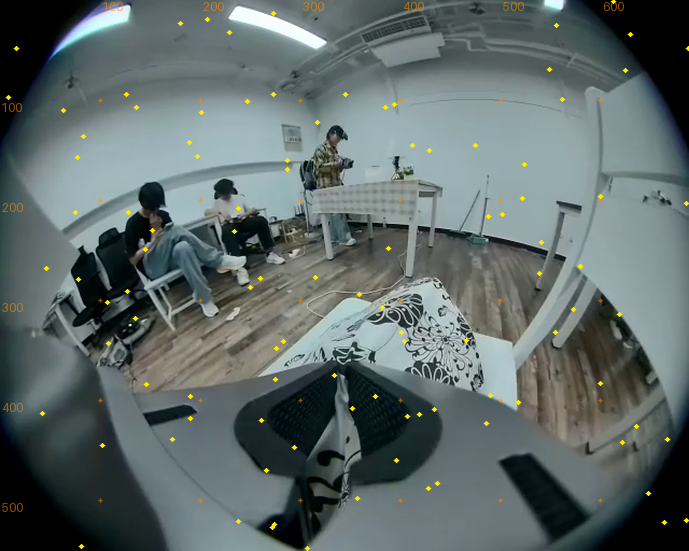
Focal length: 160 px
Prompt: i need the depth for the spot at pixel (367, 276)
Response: 1.41 meters

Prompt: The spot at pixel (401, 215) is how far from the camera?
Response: 1.09 meters

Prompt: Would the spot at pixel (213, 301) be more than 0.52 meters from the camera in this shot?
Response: yes

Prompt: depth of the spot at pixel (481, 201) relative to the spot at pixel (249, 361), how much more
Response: 1.09 meters

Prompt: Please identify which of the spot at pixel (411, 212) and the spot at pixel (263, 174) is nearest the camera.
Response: the spot at pixel (411, 212)

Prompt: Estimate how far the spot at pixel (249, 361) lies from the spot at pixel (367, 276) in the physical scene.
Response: 1.09 meters

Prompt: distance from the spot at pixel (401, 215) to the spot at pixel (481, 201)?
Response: 1.92 meters

